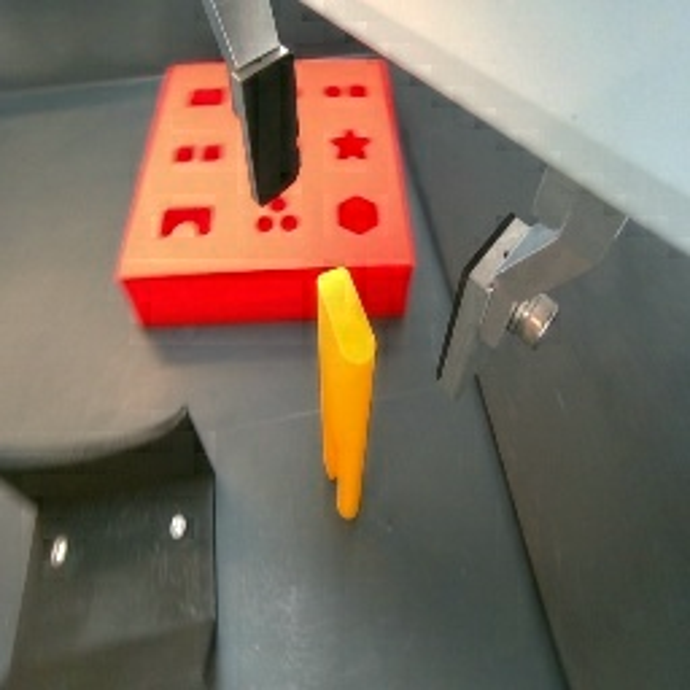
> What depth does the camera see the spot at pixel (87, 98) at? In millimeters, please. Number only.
505
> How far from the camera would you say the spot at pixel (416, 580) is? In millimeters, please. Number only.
275
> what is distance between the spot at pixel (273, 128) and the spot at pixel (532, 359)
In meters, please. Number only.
0.234
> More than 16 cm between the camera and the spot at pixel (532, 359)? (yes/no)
Yes
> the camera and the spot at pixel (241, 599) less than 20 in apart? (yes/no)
Yes
